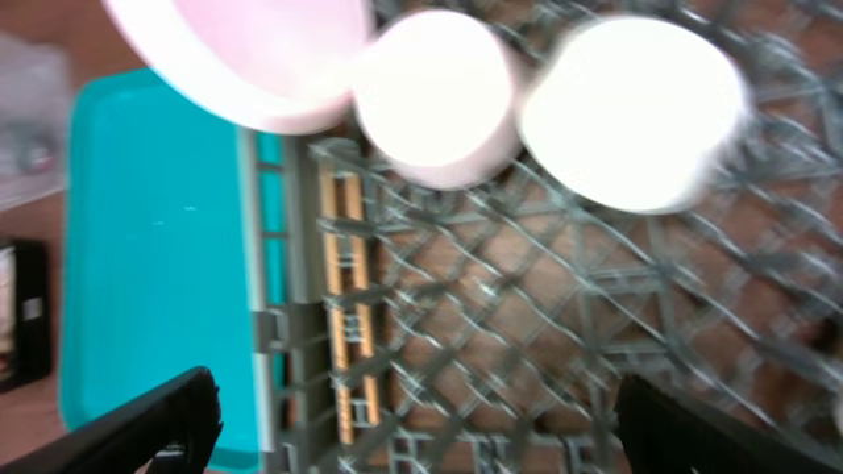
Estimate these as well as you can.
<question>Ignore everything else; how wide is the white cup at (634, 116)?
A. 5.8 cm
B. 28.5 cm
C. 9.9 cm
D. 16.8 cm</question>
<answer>C</answer>
